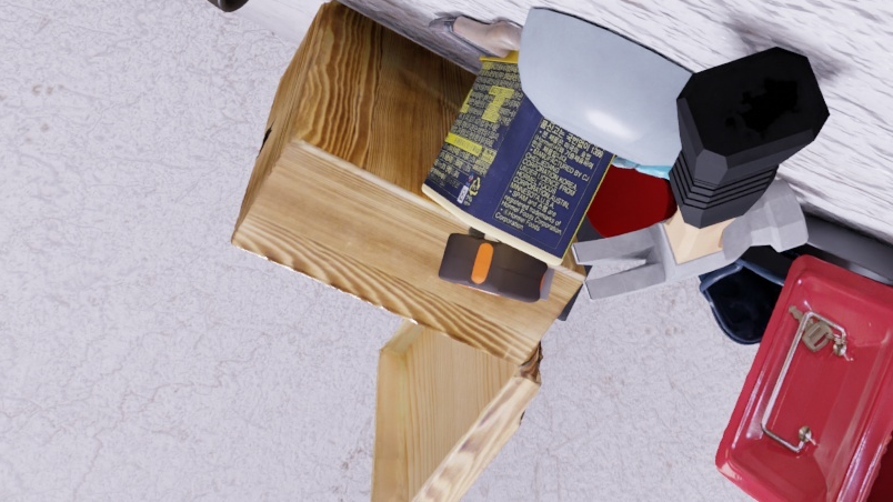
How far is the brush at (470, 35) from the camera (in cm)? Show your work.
Edges: (429, 26), (520, 38)
Real size parallel to the image plane ≈ 5.3 cm
Size in pixels = sqrt((520 - 429)^2 + (38 - 26)^2) = 92 px
Focal length ≈ 1020 px
Depth = focal length * real size / size in pixels = 1020 * 5.3 / 92 = 58.8 cm
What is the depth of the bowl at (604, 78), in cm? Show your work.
Edges: (518, 50), (678, 126)
Real size parallel to the image plane ≈ 8.1 cm
Size in pixels = sqrt((678 - 518)^2 + (126 - 50)^2) = 177 px
Depth = focal length * real size / size in pixels = 1020 * 8.1 / 177 = 46.7 cm
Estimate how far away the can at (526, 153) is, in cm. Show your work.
Edges: (515, 55), (442, 208)
Real size parallel to the image plane ≈ 10.3 cm
Size in pixels = sqrt((515 - 442)^2 + (208 - 55)^2) = 170 px
Depth = focal length * real size / size in pixels = 1020 * 10.3 / 170 = 61.8 cm
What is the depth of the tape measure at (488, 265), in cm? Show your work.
Edges: (444, 251), (551, 281)
Real size parallel to the image plane ≈ 6.9 cm
Size in pixels = sqrt((551 - 444)^2 + (281 - 251)^2) = 111 px
Depth = focal length * real size / size in pixels = 1020 * 6.9 / 111 = 63.4 cm
